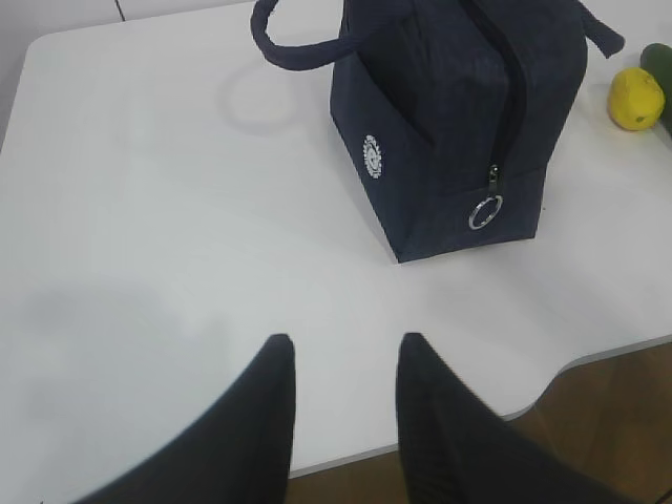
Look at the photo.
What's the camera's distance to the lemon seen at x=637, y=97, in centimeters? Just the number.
49.6
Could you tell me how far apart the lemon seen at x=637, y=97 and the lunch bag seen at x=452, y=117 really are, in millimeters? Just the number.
294
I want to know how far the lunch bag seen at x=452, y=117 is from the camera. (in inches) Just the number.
12.1
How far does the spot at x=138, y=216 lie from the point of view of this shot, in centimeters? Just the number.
45.7
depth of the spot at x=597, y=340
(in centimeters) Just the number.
37.3
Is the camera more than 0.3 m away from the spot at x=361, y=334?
Yes.
